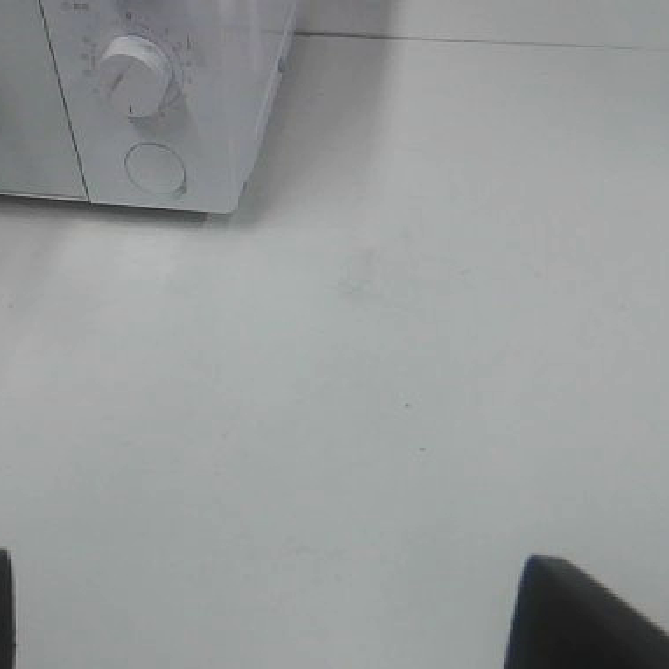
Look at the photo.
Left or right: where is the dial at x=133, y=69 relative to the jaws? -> left
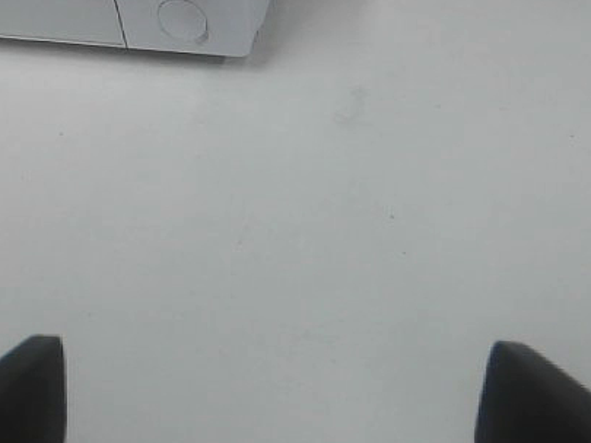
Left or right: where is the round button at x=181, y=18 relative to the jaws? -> left
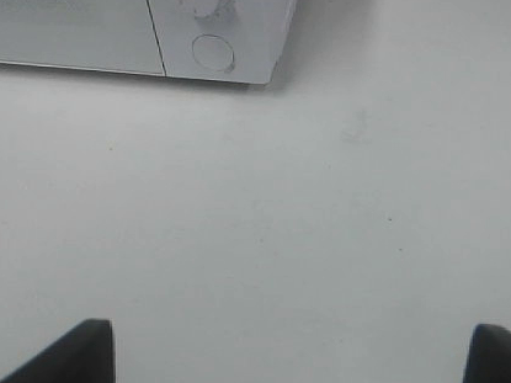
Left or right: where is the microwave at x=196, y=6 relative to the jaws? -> left
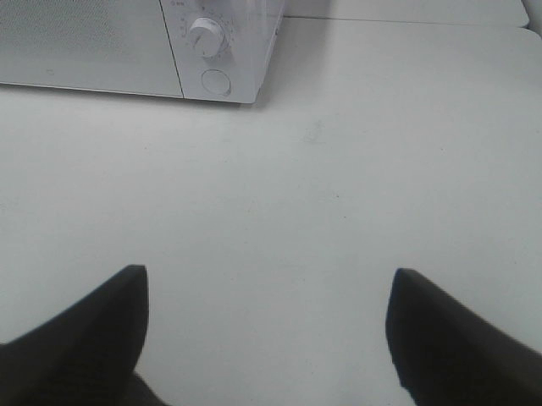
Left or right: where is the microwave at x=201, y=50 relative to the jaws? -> left
